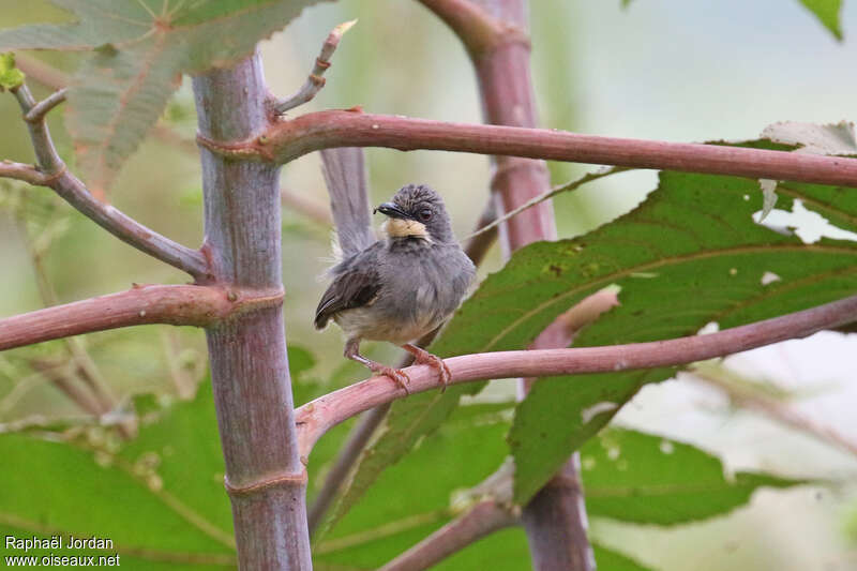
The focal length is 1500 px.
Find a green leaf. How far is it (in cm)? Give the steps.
Location: (662, 480)
Edges: (581, 471), (803, 482)
Apparent size = √((803 − 581)² + (482 − 471)²) = 222 px
Real size ≈ 8.3 cm
Distance from the camera = focal length × real size / apparent size = 1500 × 8.3 / 222 = 56.1 cm
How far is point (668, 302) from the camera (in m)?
0.459
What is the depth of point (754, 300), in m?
0.464
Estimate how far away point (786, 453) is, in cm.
74.4
